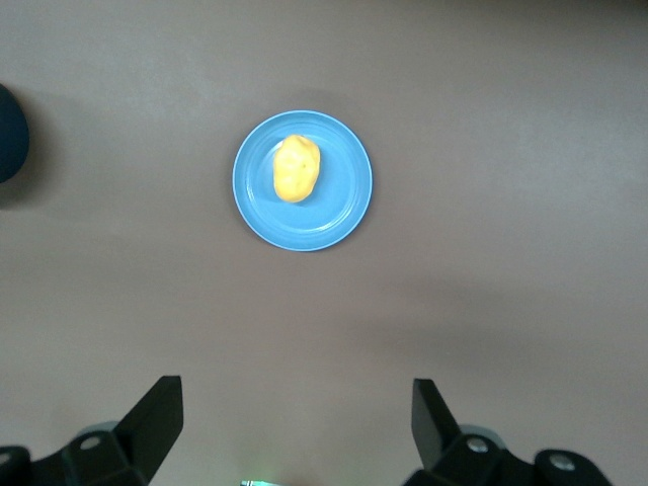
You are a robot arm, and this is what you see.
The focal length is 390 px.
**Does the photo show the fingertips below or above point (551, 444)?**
In the photo, the fingertips are above point (551, 444).

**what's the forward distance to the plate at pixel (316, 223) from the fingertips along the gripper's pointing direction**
That'd be 436 millimetres.

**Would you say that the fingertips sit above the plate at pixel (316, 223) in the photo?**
No.

